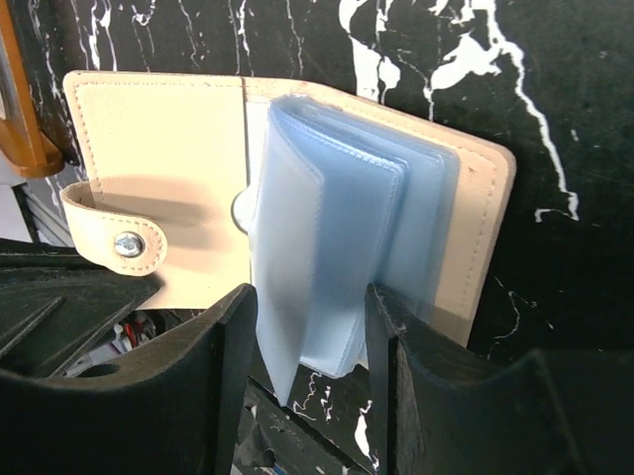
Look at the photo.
**Question:** From the surface at [154, 329], how far is the surface at [24, 139]? A rough figure will do.
**Answer:** Between the surface at [154, 329] and the surface at [24, 139], the distance is 21 centimeters.

**Question:** What distance separates the surface at [289, 114] from the surface at [229, 172]? A rough figure will do.
**Answer:** From the surface at [289, 114] to the surface at [229, 172] it is 4 centimeters.

**Question:** Need depth of the surface at [360, 308] from the camera. A rough figure will do.
**Answer:** Relative to the camera, the surface at [360, 308] sits at a depth of 15 centimeters.

**Question:** Estimate depth: the surface at [289, 114]. A rough figure will do.
**Answer:** In camera coordinates, the surface at [289, 114] has a depth of 13 centimeters.

